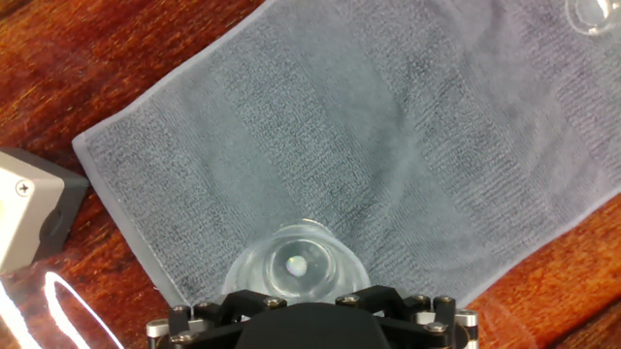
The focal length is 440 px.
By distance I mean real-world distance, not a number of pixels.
| d(pixel (x=310, y=265), pixel (x=501, y=17)) | 274 mm |
| camera range to pixel (x=335, y=49) | 385 mm |
| viewer distance to pixel (x=404, y=227) | 393 mm |
